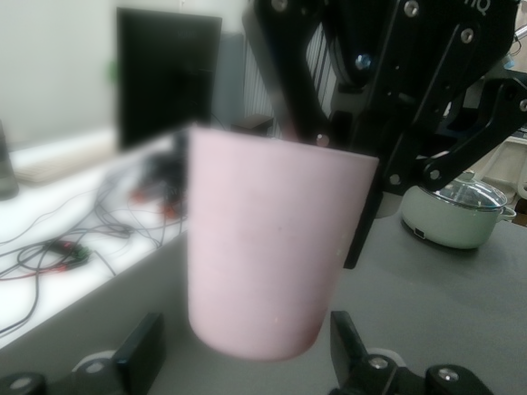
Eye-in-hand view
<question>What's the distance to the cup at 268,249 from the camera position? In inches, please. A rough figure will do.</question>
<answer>About 5 inches.</answer>
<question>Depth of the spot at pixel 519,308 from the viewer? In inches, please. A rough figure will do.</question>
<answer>About 29 inches.</answer>
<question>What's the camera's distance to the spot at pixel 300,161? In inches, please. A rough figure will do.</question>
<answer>About 4 inches.</answer>
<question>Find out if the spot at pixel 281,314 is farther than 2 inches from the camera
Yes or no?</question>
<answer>Yes.</answer>
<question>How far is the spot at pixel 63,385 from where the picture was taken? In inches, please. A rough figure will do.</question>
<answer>About 4 inches.</answer>
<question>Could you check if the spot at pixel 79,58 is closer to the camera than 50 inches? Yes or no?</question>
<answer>No.</answer>
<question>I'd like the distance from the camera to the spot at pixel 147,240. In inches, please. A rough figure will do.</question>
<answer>About 32 inches.</answer>
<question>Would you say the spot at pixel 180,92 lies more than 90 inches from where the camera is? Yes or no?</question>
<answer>No.</answer>
